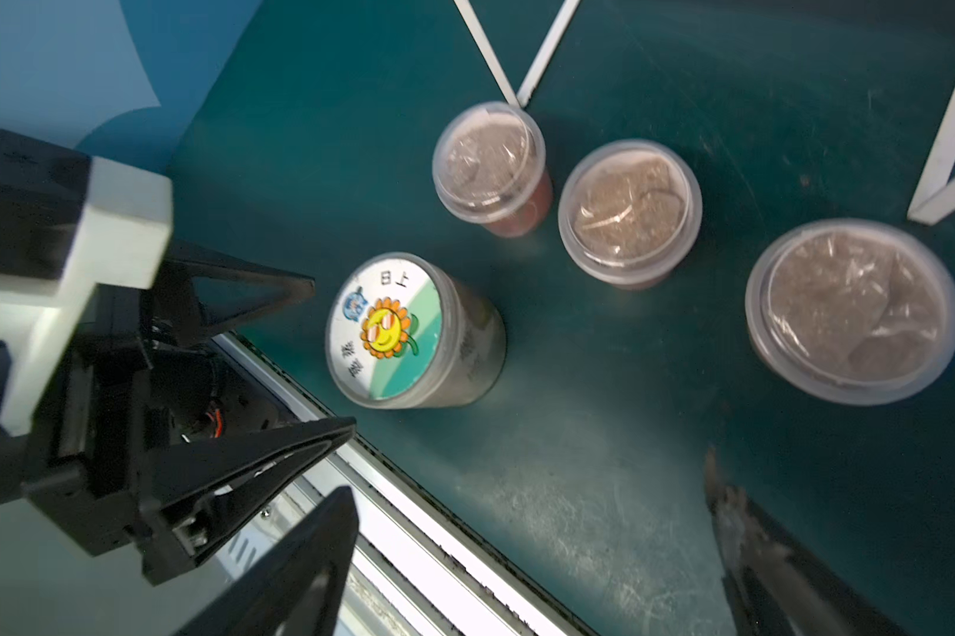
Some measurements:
Q: How far forward until the jaws are level with the seed container at [391, 331]?
A: 12.8 centimeters.
Q: How much do the fingers need to go left or right to get in line with the seed container at [391, 331]?
A: 7.9 centimeters to the left.
